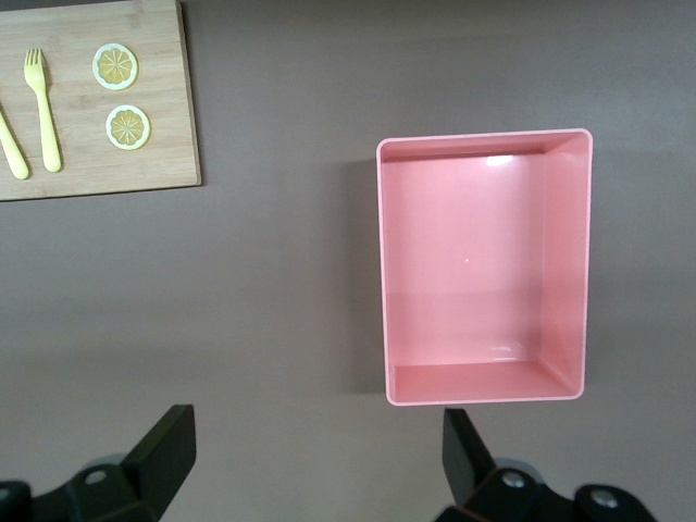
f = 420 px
**Question:** How far is the pink bin from me, looking through this camera? (Unit: cm) Reply in plain English.
**Answer:** Somewhere near 59.3 cm.

**Question:** Point to a wooden cutting board, then give the depth in cm.
**Answer:** (163, 120), 56.6 cm

